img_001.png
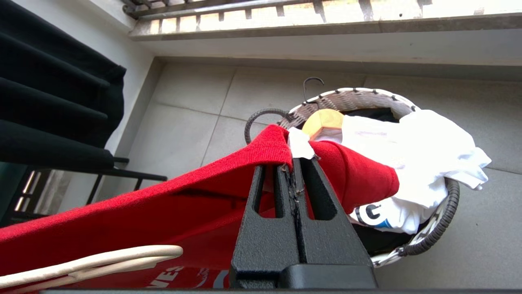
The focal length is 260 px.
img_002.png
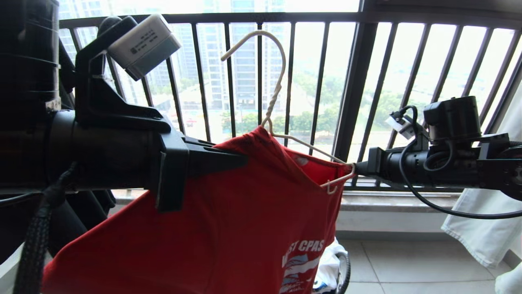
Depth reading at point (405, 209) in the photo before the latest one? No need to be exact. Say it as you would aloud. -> Forty-four centimetres.
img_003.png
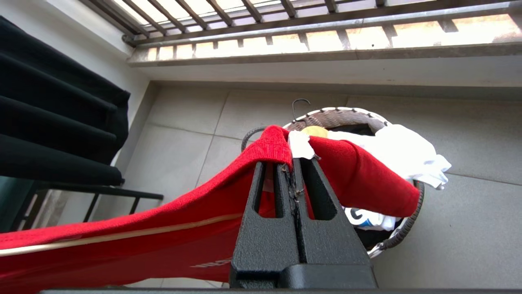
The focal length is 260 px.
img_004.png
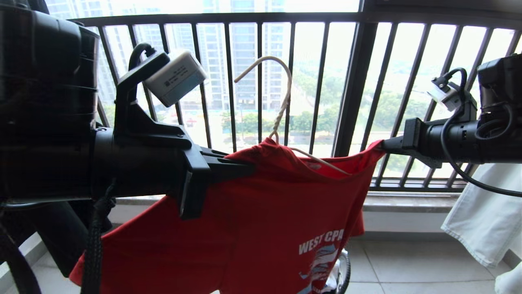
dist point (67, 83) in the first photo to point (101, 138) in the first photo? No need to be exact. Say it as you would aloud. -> Fifteen centimetres.
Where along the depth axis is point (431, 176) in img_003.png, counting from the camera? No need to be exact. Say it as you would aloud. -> Forty-eight centimetres.
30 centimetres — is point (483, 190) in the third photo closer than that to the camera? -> No.
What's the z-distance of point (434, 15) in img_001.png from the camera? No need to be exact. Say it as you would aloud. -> Fifty-eight centimetres.
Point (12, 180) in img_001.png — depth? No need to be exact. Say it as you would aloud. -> Eighty-seven centimetres.
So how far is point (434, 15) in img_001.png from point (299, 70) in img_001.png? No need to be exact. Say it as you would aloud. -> Fifty-five centimetres.
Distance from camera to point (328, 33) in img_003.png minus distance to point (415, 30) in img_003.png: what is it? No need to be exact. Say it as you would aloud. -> Thirteen centimetres.
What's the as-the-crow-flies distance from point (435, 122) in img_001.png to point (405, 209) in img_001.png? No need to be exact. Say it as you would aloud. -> Sixteen centimetres.
